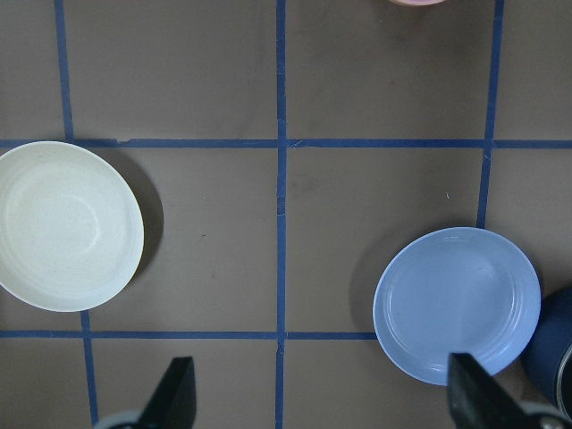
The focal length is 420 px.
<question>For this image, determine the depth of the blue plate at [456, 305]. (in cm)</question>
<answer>~51.2 centimeters</answer>
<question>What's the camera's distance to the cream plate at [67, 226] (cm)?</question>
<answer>~49.7 centimeters</answer>
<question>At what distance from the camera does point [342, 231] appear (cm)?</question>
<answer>~50.1 centimeters</answer>
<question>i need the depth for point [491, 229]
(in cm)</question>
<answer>~49.9 centimeters</answer>
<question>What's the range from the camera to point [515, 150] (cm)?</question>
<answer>~48.0 centimeters</answer>
